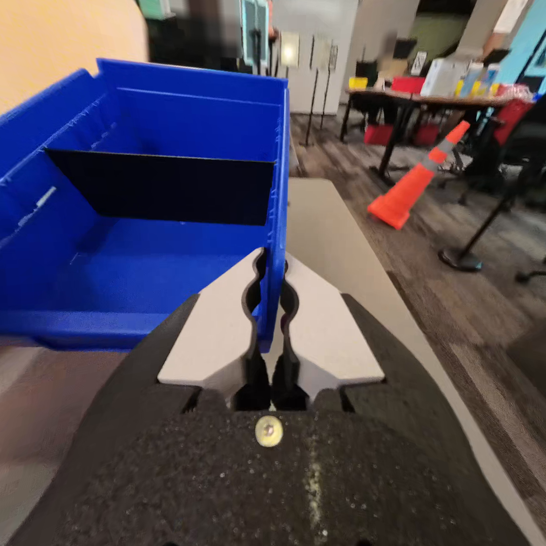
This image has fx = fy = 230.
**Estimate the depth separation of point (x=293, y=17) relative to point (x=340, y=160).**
1.47 meters

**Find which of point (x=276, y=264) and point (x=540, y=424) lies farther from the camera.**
point (x=540, y=424)

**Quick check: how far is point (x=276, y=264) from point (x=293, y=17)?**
6.77 meters

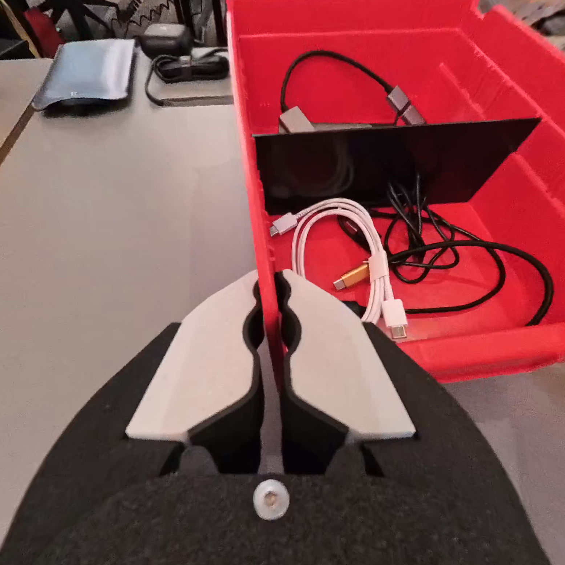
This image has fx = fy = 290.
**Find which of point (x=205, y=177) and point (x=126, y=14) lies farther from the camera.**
point (x=126, y=14)

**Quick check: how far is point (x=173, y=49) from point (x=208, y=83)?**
0.08 meters

